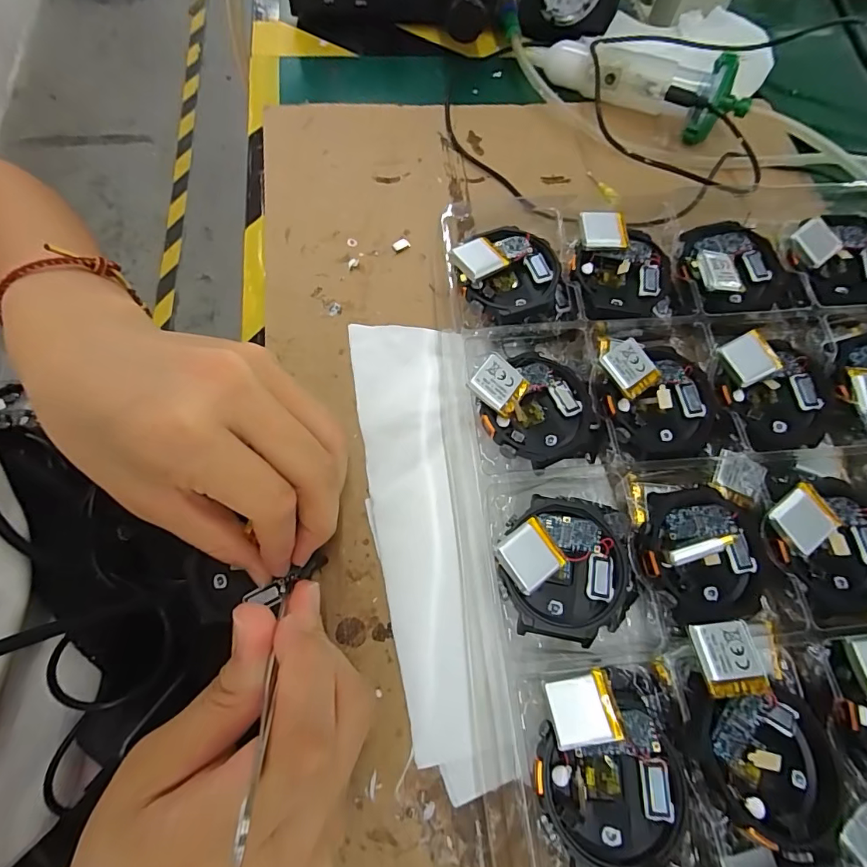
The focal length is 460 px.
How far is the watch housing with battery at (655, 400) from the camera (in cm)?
21.2
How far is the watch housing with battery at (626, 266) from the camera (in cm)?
23.9
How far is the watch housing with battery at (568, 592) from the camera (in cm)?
18.1
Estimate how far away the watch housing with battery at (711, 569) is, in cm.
18.1
